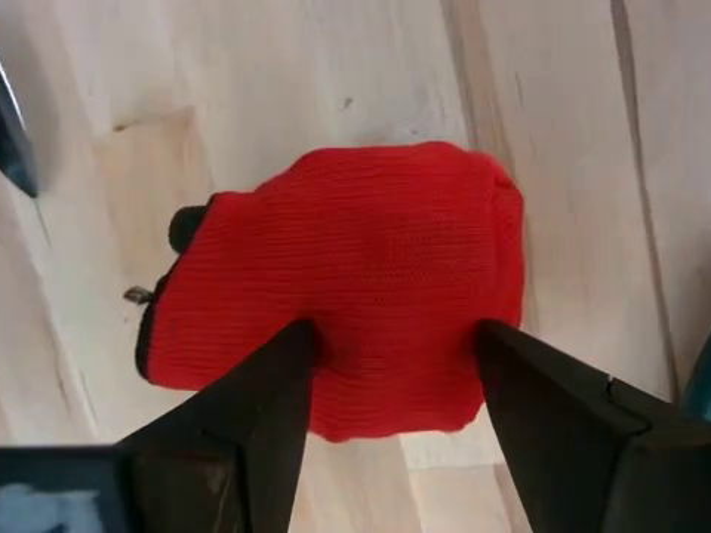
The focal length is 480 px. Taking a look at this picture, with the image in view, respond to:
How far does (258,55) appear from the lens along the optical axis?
0.507 ft

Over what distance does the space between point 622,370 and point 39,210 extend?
21.8cm

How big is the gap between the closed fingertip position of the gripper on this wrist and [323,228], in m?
0.032

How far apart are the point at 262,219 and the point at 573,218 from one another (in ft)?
0.298

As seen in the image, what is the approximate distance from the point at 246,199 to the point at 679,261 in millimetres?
122

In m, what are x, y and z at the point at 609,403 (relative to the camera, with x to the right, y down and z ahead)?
(0.036, 0.020, 0.068)

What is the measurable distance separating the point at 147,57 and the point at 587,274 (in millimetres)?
161

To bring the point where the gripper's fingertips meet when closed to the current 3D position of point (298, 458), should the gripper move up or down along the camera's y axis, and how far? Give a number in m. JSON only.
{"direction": "down", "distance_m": 0.019}

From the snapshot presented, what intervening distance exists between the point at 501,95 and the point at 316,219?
0.232ft

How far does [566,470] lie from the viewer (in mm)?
72

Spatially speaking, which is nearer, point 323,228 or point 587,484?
point 587,484

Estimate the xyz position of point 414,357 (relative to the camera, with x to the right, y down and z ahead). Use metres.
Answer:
(0.013, 0.020, 0.107)

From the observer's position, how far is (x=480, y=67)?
0.456 ft

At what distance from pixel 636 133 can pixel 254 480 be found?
5.22 inches

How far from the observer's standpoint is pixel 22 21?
17.3cm

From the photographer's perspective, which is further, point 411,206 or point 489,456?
point 489,456

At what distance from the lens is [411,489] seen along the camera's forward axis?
0.568ft

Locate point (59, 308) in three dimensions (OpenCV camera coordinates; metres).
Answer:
(-0.120, 0.017, 0.196)

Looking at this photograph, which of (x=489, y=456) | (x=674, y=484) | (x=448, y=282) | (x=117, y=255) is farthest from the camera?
(x=117, y=255)

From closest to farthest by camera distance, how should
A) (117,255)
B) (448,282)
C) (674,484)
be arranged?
(674,484) → (448,282) → (117,255)

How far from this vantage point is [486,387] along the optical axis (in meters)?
0.101

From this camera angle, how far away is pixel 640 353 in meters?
0.145

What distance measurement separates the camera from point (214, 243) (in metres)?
0.115

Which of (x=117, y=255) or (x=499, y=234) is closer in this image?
(x=499, y=234)

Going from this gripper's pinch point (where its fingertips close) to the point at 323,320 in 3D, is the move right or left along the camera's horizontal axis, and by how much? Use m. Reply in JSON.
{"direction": "left", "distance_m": 0.019}

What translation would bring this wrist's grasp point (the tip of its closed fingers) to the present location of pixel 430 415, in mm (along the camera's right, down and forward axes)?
(6, 16, 1)

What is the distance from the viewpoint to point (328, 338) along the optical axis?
0.358 ft
